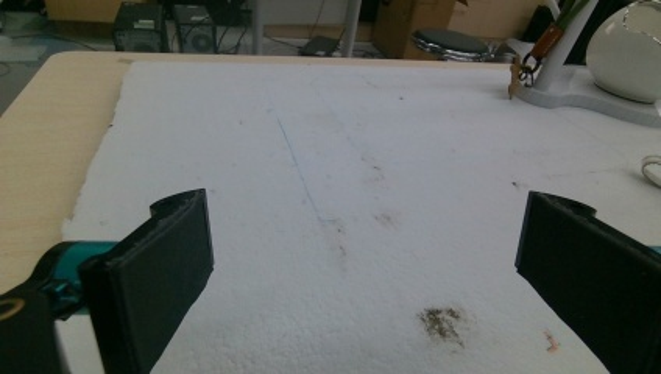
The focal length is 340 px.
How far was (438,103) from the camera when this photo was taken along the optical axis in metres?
0.378

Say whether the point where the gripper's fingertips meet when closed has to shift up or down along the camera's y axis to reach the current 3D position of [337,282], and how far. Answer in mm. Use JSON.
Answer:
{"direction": "down", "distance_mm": 43}

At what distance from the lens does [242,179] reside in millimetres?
232

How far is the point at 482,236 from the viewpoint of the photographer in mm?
222

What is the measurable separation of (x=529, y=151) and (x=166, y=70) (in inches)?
14.56

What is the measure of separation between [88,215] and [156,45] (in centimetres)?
134.7

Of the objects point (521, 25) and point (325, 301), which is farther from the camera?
point (521, 25)

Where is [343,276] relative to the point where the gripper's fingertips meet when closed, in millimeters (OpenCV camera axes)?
(-3, 41, 69)

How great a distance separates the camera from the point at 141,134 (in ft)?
0.842

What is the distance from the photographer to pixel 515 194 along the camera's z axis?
264 mm

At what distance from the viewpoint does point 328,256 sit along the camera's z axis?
192 mm

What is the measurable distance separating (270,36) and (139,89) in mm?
2251

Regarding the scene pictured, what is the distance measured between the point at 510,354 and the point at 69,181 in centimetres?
29.0

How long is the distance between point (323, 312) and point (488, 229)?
13.0 centimetres

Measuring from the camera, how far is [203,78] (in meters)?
0.345

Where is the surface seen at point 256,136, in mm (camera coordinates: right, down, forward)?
(-60, -41, 276)

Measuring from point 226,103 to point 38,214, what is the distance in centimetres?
16.4

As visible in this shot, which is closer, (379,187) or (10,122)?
(379,187)

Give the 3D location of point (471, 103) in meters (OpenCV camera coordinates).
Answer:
(0.163, -0.097, 0.390)

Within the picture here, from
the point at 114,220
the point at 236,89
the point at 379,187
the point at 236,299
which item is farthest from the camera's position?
the point at 236,89

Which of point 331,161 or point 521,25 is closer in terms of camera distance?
point 331,161

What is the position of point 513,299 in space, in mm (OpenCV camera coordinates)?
(101, 63, 186)

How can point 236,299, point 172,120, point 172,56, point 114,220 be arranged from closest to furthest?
point 236,299 < point 114,220 < point 172,120 < point 172,56

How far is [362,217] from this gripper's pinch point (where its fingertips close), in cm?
10.8

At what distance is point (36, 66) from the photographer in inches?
65.41

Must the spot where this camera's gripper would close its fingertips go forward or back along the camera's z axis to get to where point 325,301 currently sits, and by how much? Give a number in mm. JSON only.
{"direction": "forward", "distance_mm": 57}

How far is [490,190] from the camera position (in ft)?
0.858
